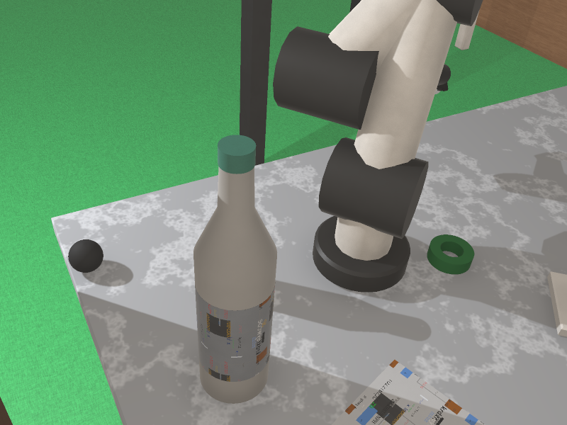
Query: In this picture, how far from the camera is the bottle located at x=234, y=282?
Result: 48.7cm
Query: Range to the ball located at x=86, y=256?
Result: 71.1cm
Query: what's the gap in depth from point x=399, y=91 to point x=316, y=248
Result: 11.5cm
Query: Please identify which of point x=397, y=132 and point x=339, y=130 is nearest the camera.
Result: point x=397, y=132
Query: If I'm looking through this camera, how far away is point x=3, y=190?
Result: 206.9cm
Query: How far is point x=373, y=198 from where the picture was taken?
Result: 66.2cm
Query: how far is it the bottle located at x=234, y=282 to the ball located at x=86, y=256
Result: 30.4cm
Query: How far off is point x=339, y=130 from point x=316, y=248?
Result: 184.5cm
